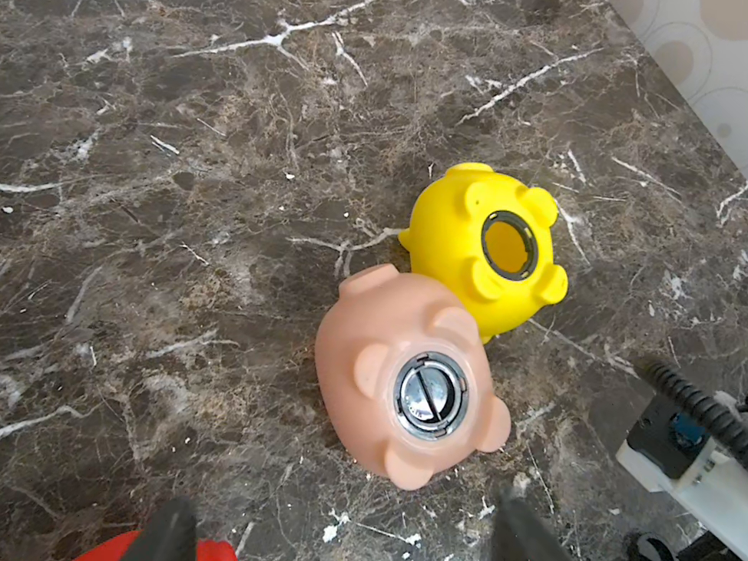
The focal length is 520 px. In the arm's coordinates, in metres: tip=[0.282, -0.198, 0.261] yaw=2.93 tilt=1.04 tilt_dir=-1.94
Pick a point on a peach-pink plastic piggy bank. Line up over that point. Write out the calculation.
Peach-pink plastic piggy bank: pixel (410, 381)
Spot straight below the gripper: (239, 556)
Offset right in the image ~ 0.081 m
Offset up in the image ~ 0.078 m
Image right, in the arm's axes = (cos(yaw), sin(yaw)) = (cos(2.93), sin(2.93)) = (-0.978, 0.210)
Image up, in the arm's axes = (-sin(yaw), cos(yaw)) = (-0.210, -0.978)
Move = offset right * image right + offset up * image up = 0.081 * (-0.978, 0.210) + 0.078 * (-0.210, -0.978) = (-0.096, -0.059) m
New position = tip + move = (0.282, -0.198) + (-0.096, -0.059) = (0.186, -0.257) m
Distance to move = sqrt((-0.096)**2 + (-0.059)**2) = 0.113 m
Already lined up (within 0.02 m)? 0.113 >= 0.02, so no
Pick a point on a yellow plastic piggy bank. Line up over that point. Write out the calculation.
Yellow plastic piggy bank: pixel (484, 245)
Spot straight below the gripper: (239, 556)
Offset right in the image ~ 0.140 m
Offset up in the image ~ 0.167 m
Image right, in the arm's axes = (cos(yaw), sin(yaw)) = (cos(2.93), sin(2.93)) = (-0.978, 0.210)
Image up, in the arm's axes = (-sin(yaw), cos(yaw)) = (-0.210, -0.978)
Move = offset right * image right + offset up * image up = 0.140 * (-0.978, 0.210) + 0.167 * (-0.210, -0.978) = (-0.172, -0.134) m
New position = tip + move = (0.282, -0.198) + (-0.172, -0.134) = (0.110, -0.332) m
Distance to move = sqrt((-0.172)**2 + (-0.134)**2) = 0.218 m
Already lined up (within 0.02 m)? 0.218 >= 0.02, so no
